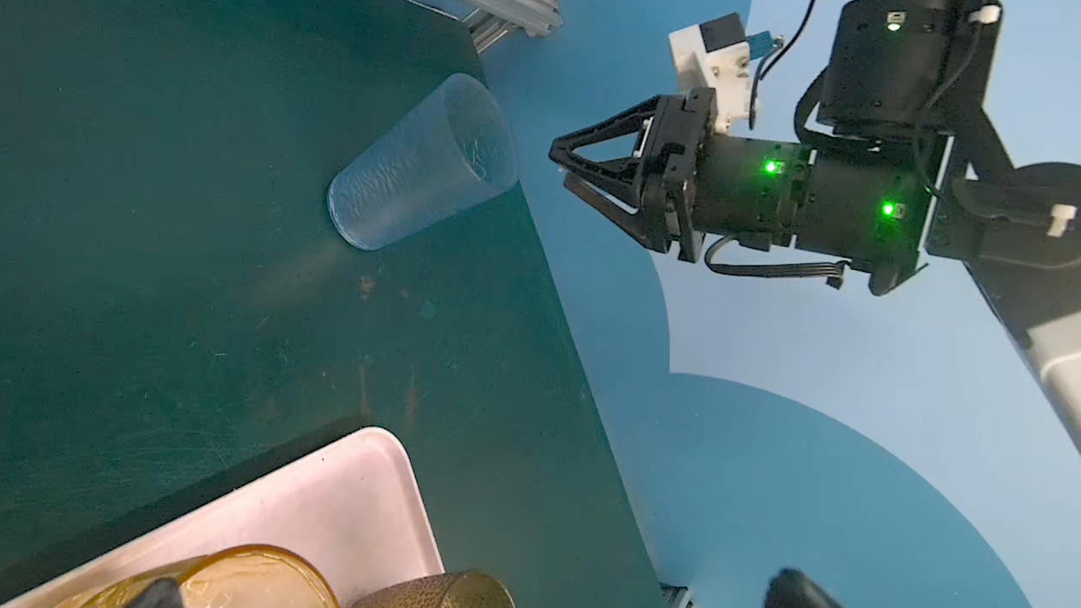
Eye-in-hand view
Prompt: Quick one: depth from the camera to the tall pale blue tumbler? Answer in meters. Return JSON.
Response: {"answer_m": 0.385}

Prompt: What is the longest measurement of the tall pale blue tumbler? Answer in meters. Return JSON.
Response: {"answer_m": 0.149}

